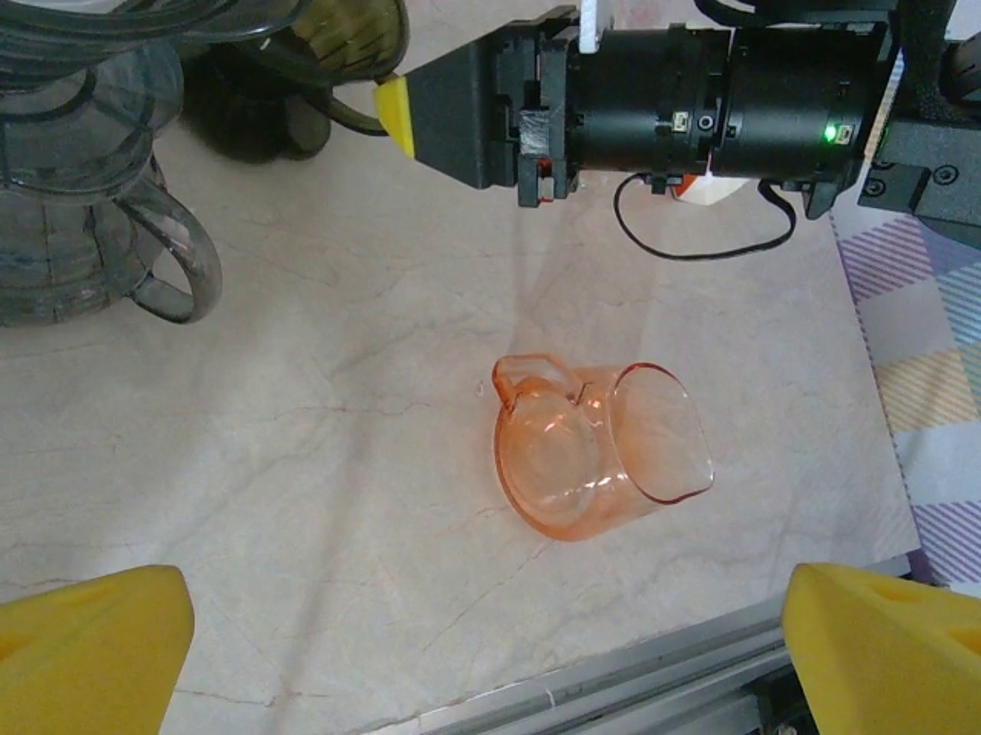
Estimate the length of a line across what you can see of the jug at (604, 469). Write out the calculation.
Physical size ≈ 8.8 cm
Endpoints: (600, 368), (607, 529)
Size in pixels = √((607 − 600)² + (529 − 368)²) = 161 px
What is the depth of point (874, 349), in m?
0.76
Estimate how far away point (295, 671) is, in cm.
25.9
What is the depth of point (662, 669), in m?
0.39
